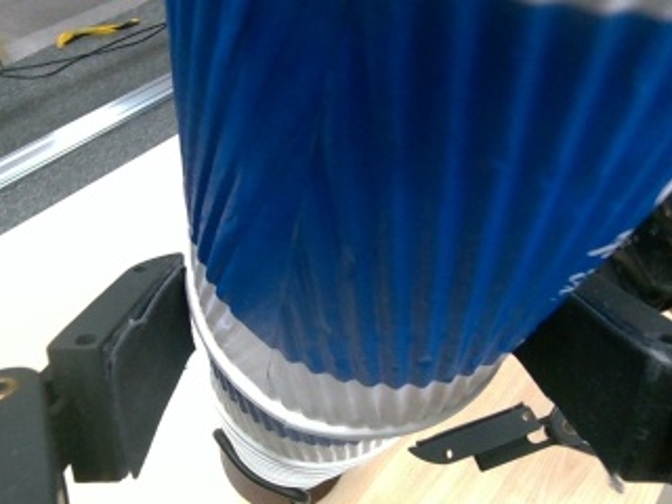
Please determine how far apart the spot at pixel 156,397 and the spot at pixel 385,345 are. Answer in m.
Approximately 0.044 metres

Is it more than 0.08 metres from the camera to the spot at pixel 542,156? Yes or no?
No

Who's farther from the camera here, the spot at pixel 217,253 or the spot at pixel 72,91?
The spot at pixel 72,91

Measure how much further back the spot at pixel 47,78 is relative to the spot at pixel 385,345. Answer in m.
Approximately 1.323 metres

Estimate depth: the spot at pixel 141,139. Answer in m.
Approximately 1.333 metres

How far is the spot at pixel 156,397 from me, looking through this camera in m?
Approximately 0.080 metres

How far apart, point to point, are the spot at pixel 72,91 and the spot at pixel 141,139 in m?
Approximately 0.302 metres

